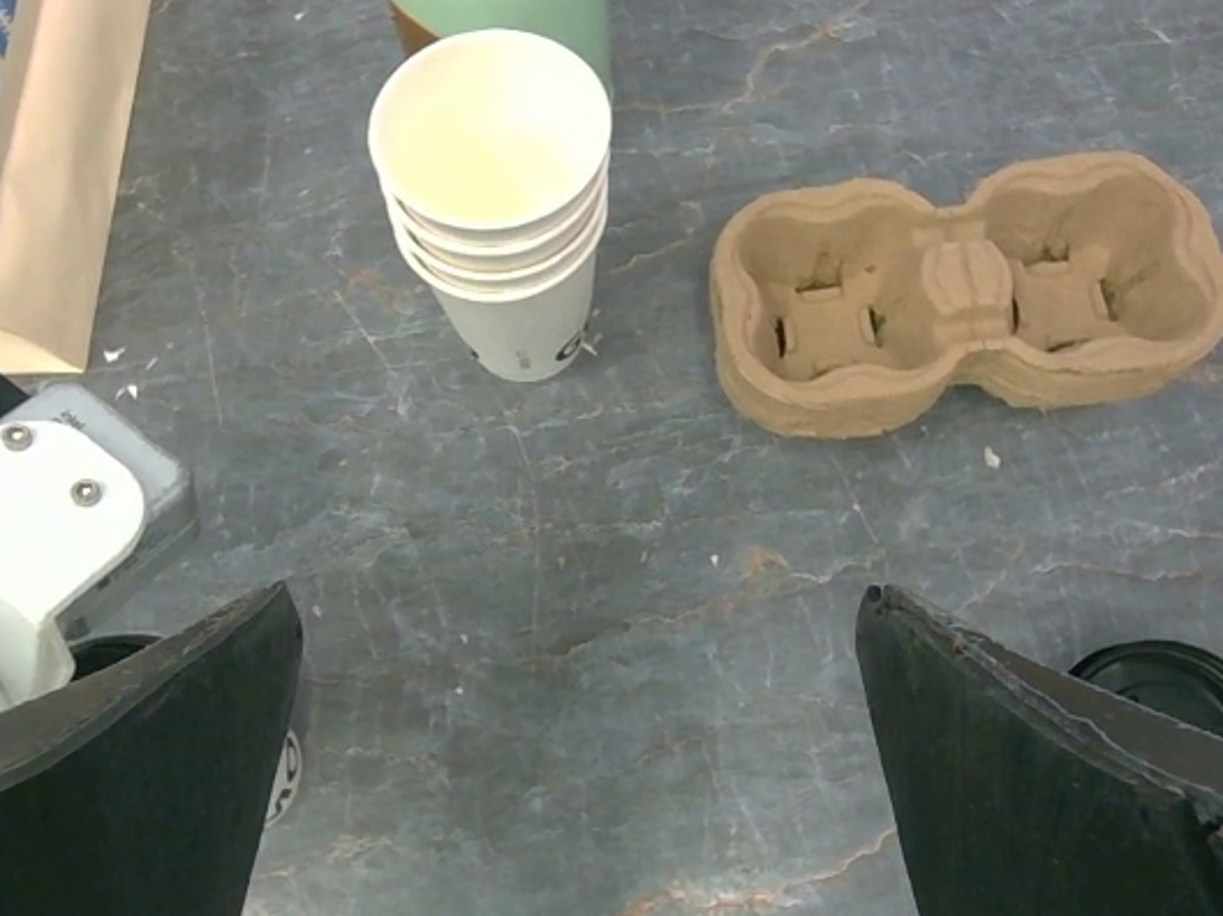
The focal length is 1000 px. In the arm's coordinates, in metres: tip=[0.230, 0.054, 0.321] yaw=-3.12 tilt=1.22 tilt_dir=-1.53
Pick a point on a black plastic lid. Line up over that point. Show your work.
Black plastic lid: at (1157, 671)
Going straight down, the gripper lands at: (623, 761)
Offset right in the image ≈ 0.227 m
Offset up in the image ≈ 0.032 m
Image right, in the arm's axes = (cos(yaw), sin(yaw)) = (cos(-3.12), sin(-3.12)) = (-1.000, -0.022)
Image up, in the arm's axes = (-sin(yaw), cos(yaw)) = (0.022, -1.000)
Move = offset right · image right + offset up · image up = 0.227 · (-1.000, -0.022) + 0.032 · (0.022, -1.000) = (-0.226, -0.037) m
New position = tip + move = (0.230, 0.054) + (-0.226, -0.037) = (0.004, 0.017) m
Distance to move = √((-0.226)² + (-0.037)²) = 0.229 m
Already lined up (within 0.02 m)? 0.229 ≥ 0.02, so no
